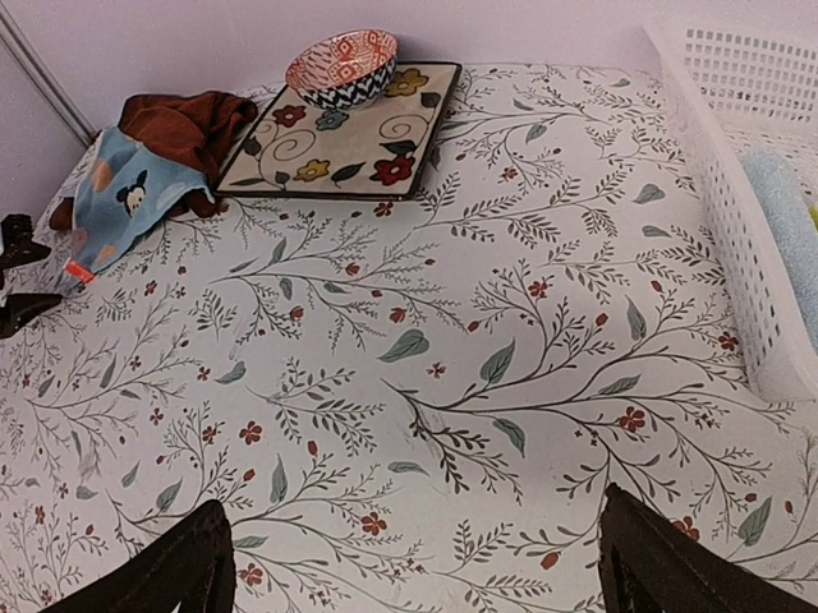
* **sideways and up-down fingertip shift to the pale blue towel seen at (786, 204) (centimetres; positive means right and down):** 23.5, -5.9
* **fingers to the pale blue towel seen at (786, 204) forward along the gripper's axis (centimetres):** 14.2
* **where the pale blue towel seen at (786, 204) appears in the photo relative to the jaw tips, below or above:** above
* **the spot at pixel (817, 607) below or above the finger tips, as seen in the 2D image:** below
